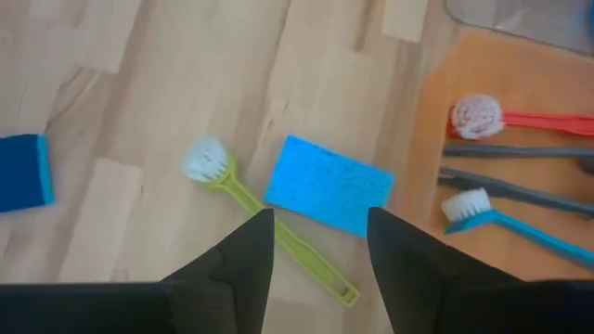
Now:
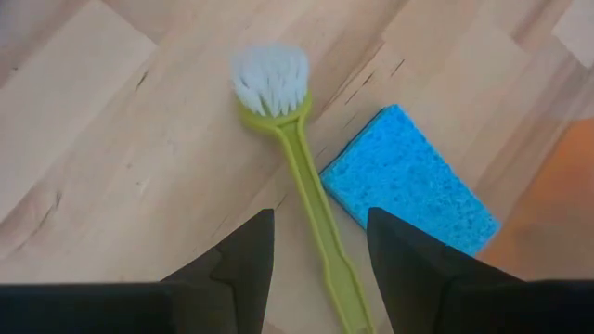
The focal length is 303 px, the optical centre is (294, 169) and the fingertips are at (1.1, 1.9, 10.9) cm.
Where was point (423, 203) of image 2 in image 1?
[335, 186]
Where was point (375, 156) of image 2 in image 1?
[290, 171]
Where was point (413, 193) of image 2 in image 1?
[325, 182]
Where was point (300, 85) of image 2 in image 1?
[219, 157]
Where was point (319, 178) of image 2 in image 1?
[263, 199]
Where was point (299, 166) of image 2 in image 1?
[244, 199]
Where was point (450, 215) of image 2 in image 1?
[356, 185]
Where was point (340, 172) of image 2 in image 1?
[272, 190]
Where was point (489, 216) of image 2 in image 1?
[385, 173]
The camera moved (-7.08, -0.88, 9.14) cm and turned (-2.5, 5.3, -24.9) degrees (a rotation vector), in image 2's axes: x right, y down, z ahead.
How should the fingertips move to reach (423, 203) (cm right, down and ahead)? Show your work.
Same point in image 1: (335, 186)
Lens distortion: small
Without the rotation = (335, 186) rotated by (2.5, -5.3, 24.9) degrees = (300, 183)
Disparity in x = 300 - 423 = -123 px
Pixels from centre = 300 - 294 = 6 px
Depth = (focal length × move right - pixels from centre × move ahead) / disparity = (303 × (-7.08) - 6 × 9.14) / (-123) = (-2145.24 - 54.84) / (-123) = -2200.08 / (-123) = 17.9 cm
Right of the camera = (x - centre x) × depth / focal length = (423 - 294) × 17.9 / 303 = 7.6 cm
Down from the camera = (y - centre y) × depth / focal length = (203 - 169) × 17.9 / 303 = 2.0 cm
From the fingertips = (right, down, depth) - fingertips = (7.6, 2.0, 17.9) - (1.1, 1.9, 10.9) = (6.5, 0.1, 7.0) cm
If I closed now, would that point be between the fingertips? no
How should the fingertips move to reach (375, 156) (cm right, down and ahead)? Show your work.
Same point in image 1: (290, 171)
Lens distortion: small
Without the rotation = (290, 171) rotated by (2.5, -5.3, 24.9) degrees = (265, 150)
Disparity in x = 265 - 375 = -110 px
Pixels from centre = 265 - 294 = -29 px
Depth = (focal length × move right - pixels from centre × move ahead) / disparity = (303 × (-7.08) - (-29) × 9.14) / (-110) = (-2145.24 - (-265.06)) / (-110) = -1880.18 / (-110) = 17.1 cm
Right of the camera = (x - centre x) × depth / focal length = (375 - 294) × 17.1 / 303 = 4.6 cm
Down from the camera = (y - centre y) × depth / focal length = (156 - 169) × 17.1 / 303 = -0.7 cm
From the fingertips = (right, down, depth) - fingertips = (4.6, -0.7, 17.1) - (1.1, 1.9, 10.9) = (3.5, -2.6, 6.2) cm
If I closed now, would that point be between the fingertips? no
